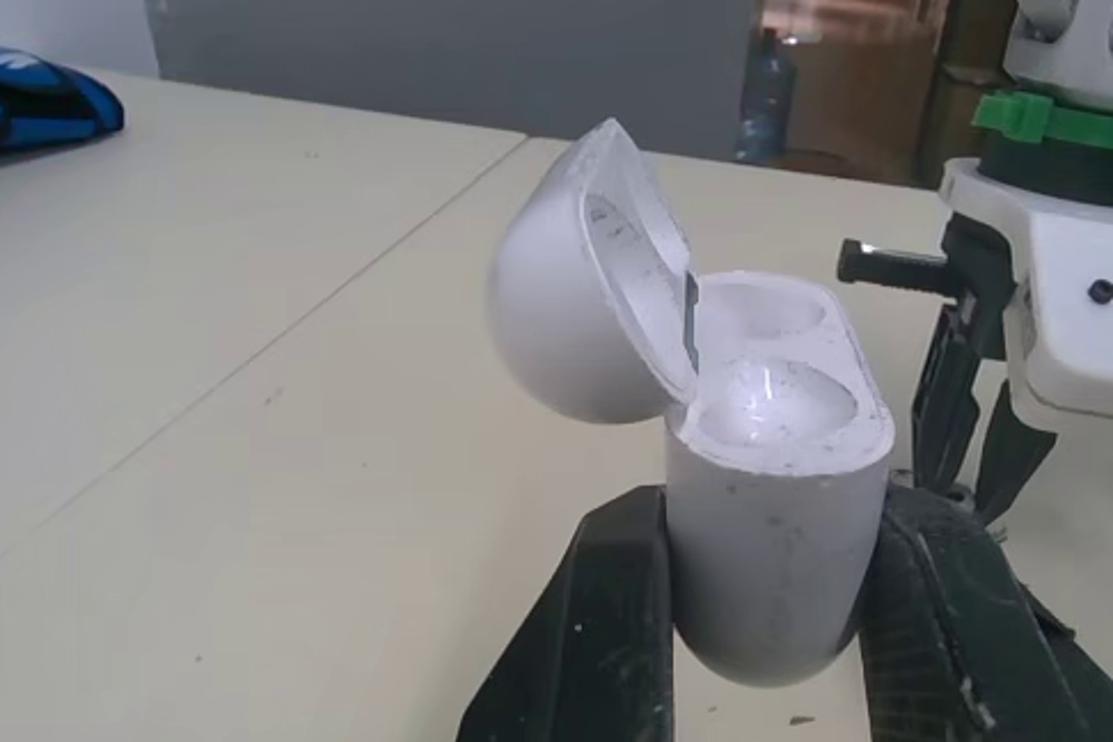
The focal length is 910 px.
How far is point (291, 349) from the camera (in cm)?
34.9
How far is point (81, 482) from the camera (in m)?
0.27
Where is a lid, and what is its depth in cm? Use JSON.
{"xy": [589, 298], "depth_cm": 7.0}
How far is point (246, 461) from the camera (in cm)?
28.8
